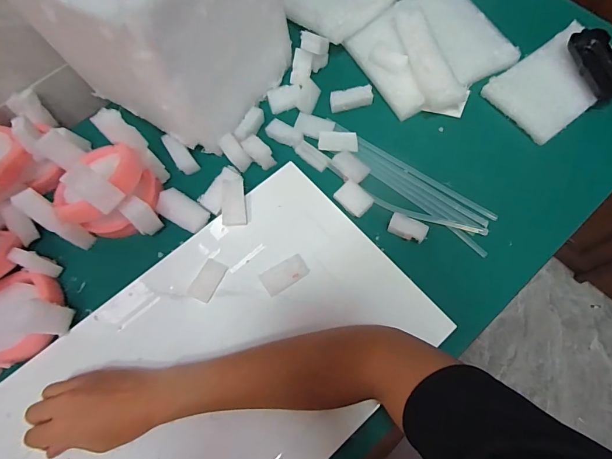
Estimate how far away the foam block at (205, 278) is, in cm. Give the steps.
Edge pixels: (218, 261), (195, 299)
Physical span ≈ 5.3 cm
Span in pixels = √((218 - 195)² + (299 - 261)²) = 44 px
Focal length ≈ 380 px
Depth = focal length × physical span / span in pixels = 380 × 5.3 / 44 = 45.8 cm
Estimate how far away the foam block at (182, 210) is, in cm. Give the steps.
Edge pixels: (159, 194), (206, 224)
Physical span ≈ 7.1 cm
Span in pixels = √((206 - 159)² + (224 - 194)²) = 56 px
Depth = focal length × physical span / span in pixels = 380 × 7.1 / 56 = 48.2 cm
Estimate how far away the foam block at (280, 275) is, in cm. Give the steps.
Edge pixels: (264, 287), (305, 261)
Physical span ≈ 5.7 cm
Span in pixels = √((305 - 264)² + (287 - 261)²) = 49 px
Depth = focal length × physical span / span in pixels = 380 × 5.7 / 49 = 44.2 cm
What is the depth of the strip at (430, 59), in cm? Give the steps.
Edge pixels: (409, 7), (450, 109)
Physical span ≈ 15.7 cm
Span in pixels = √((450 - 409)² + (109 - 7)²) = 110 px
Depth = focal length × physical span / span in pixels = 380 × 15.7 / 110 = 54.2 cm
